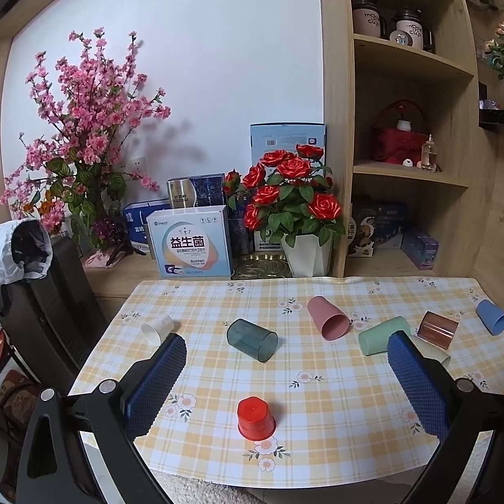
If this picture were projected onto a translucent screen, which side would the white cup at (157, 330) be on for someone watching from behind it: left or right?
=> right
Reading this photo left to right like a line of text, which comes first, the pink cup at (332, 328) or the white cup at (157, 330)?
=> the white cup
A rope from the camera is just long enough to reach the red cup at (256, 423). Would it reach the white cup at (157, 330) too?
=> no
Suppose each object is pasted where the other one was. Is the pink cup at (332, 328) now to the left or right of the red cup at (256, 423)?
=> left
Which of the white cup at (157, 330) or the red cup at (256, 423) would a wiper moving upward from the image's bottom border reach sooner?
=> the red cup
